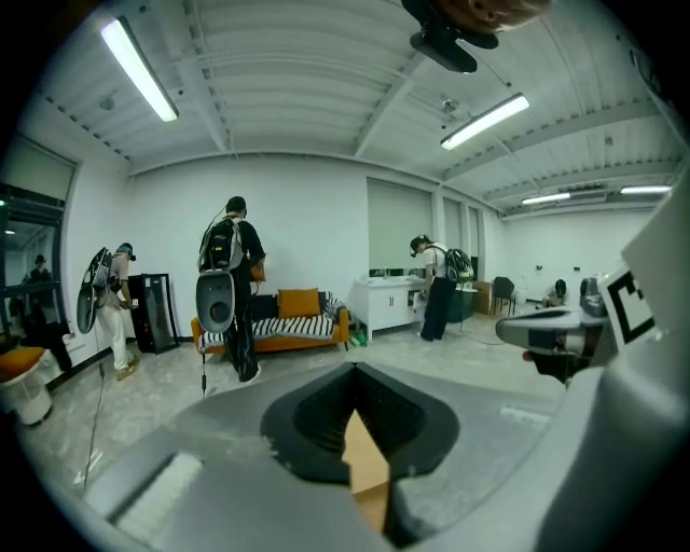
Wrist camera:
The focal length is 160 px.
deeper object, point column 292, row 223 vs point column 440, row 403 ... point column 292, row 223
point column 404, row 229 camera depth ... 2.71 m
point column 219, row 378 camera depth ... 1.14 m
